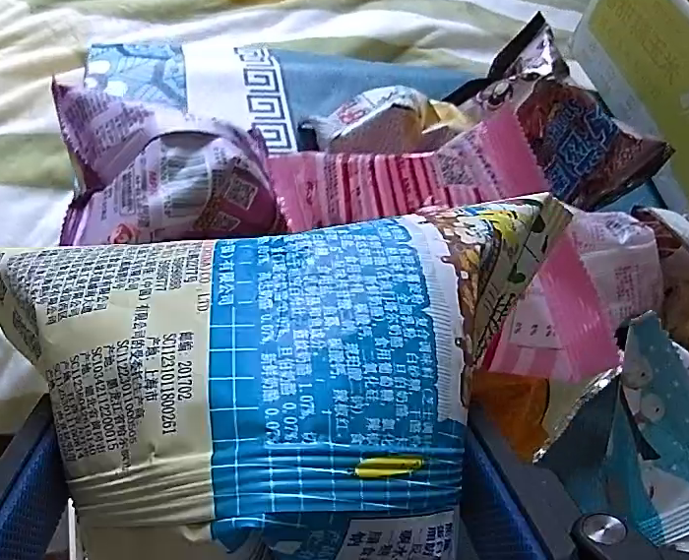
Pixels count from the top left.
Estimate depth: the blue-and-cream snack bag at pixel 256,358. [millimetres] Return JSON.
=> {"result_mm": 86}
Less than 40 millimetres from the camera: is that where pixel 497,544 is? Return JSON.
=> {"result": false}
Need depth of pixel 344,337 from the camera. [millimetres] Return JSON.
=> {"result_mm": 89}
